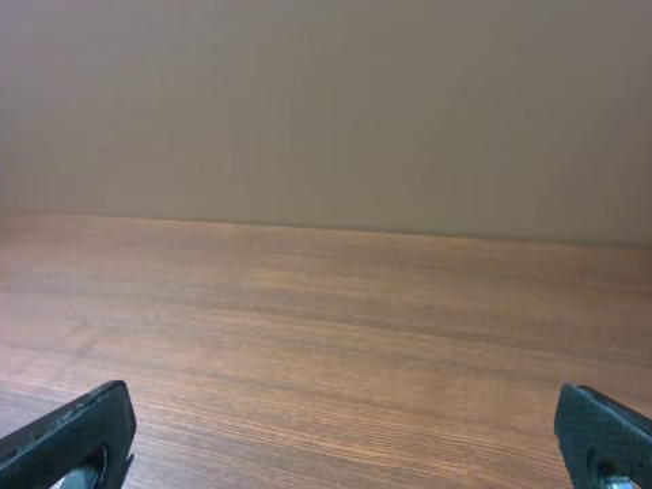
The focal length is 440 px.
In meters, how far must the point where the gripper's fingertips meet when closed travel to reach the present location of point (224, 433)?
0.272

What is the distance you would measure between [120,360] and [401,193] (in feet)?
1.280

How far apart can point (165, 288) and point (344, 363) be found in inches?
10.31

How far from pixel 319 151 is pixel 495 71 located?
9.63 inches

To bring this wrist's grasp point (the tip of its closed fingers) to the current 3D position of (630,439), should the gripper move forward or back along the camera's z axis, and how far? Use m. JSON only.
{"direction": "back", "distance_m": 0.026}

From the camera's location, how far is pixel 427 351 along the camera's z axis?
39.6 centimetres

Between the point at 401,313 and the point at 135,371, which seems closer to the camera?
the point at 135,371

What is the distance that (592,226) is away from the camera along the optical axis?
54.4 centimetres

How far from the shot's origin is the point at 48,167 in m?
0.779

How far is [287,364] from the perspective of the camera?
15.56 inches

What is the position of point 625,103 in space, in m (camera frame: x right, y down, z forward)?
(0.338, -0.159, 0.471)

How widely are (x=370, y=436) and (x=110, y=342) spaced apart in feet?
0.920

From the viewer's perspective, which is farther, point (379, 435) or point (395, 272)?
point (395, 272)

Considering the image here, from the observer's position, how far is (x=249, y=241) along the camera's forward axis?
64.6cm

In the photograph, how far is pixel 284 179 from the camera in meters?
0.650

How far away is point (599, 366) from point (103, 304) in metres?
0.510

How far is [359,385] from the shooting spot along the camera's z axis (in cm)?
36.4

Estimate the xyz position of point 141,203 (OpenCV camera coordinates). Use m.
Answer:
(-0.305, -0.069, 0.753)

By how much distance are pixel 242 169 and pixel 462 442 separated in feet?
1.607

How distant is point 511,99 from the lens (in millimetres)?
506

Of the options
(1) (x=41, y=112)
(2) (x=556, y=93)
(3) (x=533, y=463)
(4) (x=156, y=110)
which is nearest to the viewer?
(3) (x=533, y=463)

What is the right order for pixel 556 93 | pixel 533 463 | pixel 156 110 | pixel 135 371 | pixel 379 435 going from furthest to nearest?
pixel 156 110 → pixel 556 93 → pixel 135 371 → pixel 379 435 → pixel 533 463

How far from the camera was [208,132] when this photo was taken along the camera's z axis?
65.1 centimetres

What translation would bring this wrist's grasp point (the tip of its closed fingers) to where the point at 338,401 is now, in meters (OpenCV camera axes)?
(0.005, 0.090, 0.256)

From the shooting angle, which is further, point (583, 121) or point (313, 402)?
point (583, 121)

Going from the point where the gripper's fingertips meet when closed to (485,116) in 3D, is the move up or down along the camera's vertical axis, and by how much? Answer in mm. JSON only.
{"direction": "up", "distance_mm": 191}

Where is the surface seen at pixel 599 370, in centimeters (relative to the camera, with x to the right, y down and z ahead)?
(23.0, 10.6, 35.4)
